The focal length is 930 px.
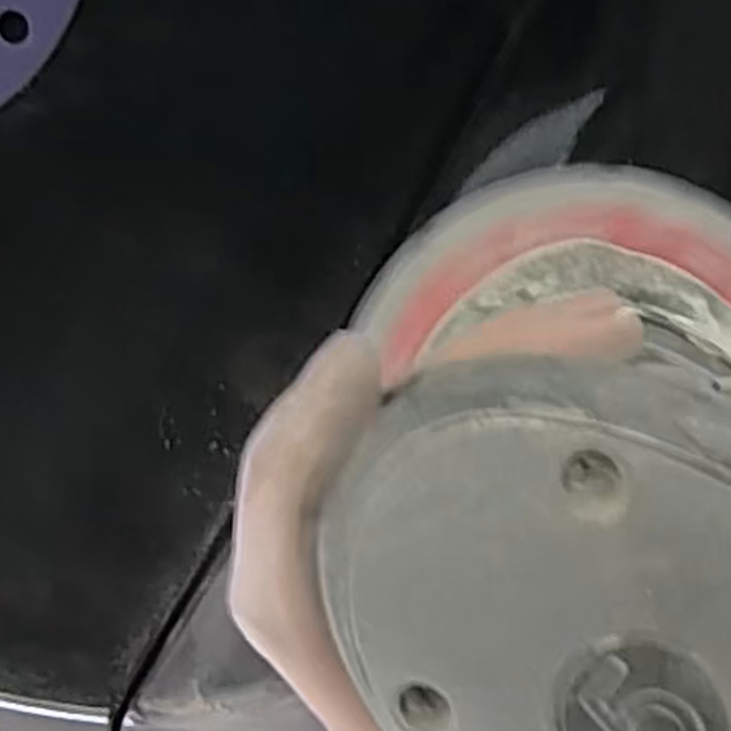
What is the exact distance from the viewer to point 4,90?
0.300 metres

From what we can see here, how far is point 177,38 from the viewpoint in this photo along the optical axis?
0.286m

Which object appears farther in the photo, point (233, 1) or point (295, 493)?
point (233, 1)

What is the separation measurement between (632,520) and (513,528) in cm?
1.5

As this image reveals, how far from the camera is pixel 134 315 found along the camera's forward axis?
0.300m

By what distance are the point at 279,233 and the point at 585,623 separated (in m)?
0.195

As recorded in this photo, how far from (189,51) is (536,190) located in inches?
4.53

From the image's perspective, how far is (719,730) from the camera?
0.113 m

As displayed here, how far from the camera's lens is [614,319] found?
0.173 metres

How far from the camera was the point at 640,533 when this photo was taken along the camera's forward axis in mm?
113

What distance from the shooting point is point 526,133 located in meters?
0.267

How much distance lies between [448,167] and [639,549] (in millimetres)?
183

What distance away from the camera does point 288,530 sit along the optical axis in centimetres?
13.9

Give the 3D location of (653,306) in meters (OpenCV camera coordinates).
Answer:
(0.071, -0.015, 0.224)

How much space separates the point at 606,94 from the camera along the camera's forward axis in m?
0.262

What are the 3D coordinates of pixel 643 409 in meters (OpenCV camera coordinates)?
(0.037, 0.006, 0.122)

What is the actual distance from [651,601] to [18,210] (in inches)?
10.05

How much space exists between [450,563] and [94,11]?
0.780 feet

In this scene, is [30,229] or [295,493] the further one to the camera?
[30,229]

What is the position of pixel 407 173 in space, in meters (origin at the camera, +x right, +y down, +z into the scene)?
(0.013, -0.058, 0.280)
